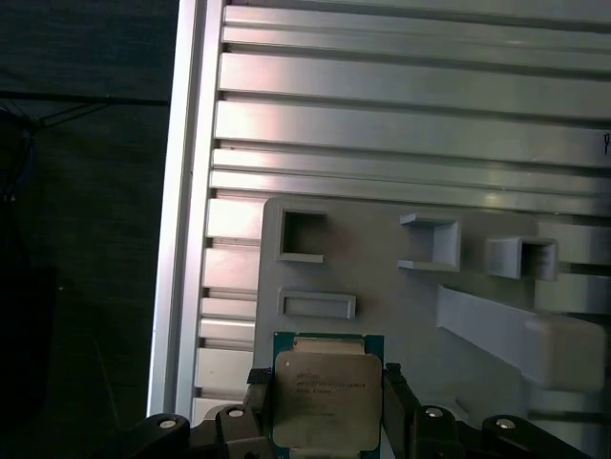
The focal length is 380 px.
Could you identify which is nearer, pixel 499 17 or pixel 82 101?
pixel 499 17

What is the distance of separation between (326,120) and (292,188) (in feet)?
0.20

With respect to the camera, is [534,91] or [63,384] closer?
[534,91]

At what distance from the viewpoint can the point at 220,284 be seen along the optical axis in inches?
11.96

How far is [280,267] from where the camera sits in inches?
11.66

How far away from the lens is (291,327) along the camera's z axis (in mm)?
293

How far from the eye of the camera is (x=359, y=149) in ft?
1.01

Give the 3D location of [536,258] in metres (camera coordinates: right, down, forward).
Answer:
(0.169, 0.018, 0.273)

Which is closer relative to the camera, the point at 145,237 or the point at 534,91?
the point at 534,91

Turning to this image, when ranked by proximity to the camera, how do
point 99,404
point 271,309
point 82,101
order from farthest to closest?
1. point 99,404
2. point 82,101
3. point 271,309

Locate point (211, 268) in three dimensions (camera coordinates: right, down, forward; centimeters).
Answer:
(-7.4, 2.8, 30.4)

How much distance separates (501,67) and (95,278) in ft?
3.89

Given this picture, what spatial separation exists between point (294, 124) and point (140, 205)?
98.4cm

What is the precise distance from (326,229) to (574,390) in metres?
0.18

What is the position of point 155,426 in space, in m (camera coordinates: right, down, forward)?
(-0.040, 0.052, 0.101)

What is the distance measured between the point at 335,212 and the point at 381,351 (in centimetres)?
15.1

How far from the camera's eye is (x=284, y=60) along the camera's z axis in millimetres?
308

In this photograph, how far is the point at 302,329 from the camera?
0.957 ft

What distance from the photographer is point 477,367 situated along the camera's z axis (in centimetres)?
29.6

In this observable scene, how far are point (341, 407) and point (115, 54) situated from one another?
53.91 inches

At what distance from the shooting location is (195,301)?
303 mm

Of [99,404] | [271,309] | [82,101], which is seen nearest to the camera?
[271,309]

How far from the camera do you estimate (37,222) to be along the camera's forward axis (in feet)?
3.78
